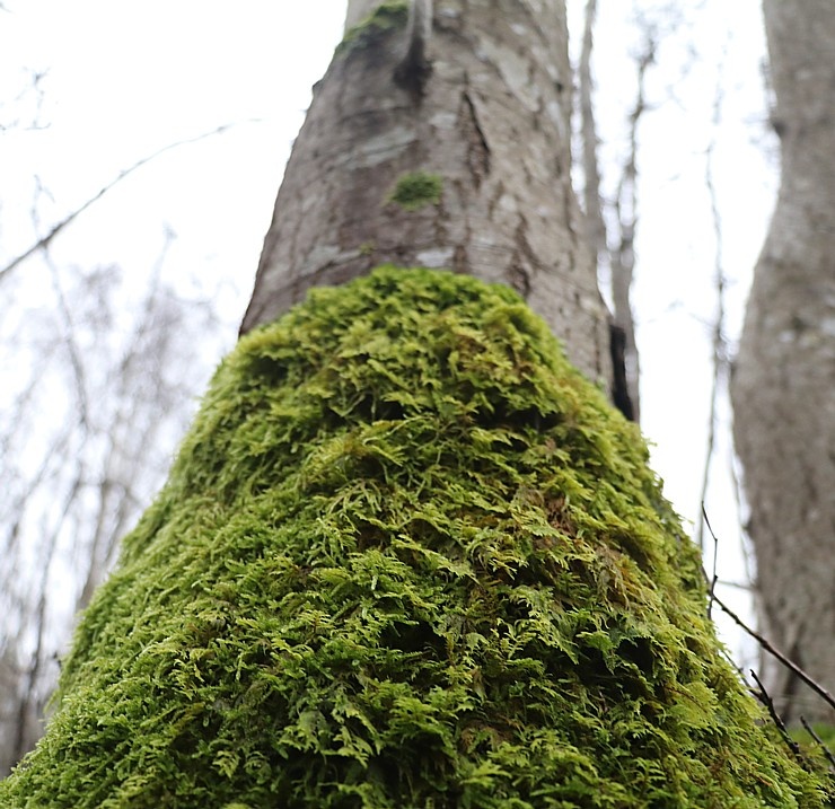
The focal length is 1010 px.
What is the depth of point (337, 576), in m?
0.581
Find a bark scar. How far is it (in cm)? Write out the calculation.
Location: (476, 143)
Endpoints: (465, 90), (480, 184)
Size in the image = √((480 - 465)² + (184 - 90)²) = 95 px
Physical size ≈ 8.0 cm
Distance = focal length · physical size / size in the image = 1010 · 8.0 / 95 = 85.1 cm
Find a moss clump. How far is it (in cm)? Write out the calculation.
Location: (416, 191)
Endpoints: (388, 198), (442, 184)
Size in the image = √((442 - 388)² + (198 - 184)²) = 56 px
Physical size ≈ 4.6 cm
Distance = focal length · physical size / size in the image = 1010 · 4.6 / 56 = 83.0 cm
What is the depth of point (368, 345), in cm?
71.8
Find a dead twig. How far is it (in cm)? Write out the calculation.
Location: (778, 720)
Endpoints: (750, 669), (807, 768)
Size in the image = √((807 - 750)² + (768 - 669)²) = 114 px
Physical size ≈ 6.9 cm
Distance = focal length · physical size / size in the image = 1010 · 6.9 / 114 = 61.1 cm
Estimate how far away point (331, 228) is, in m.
0.832
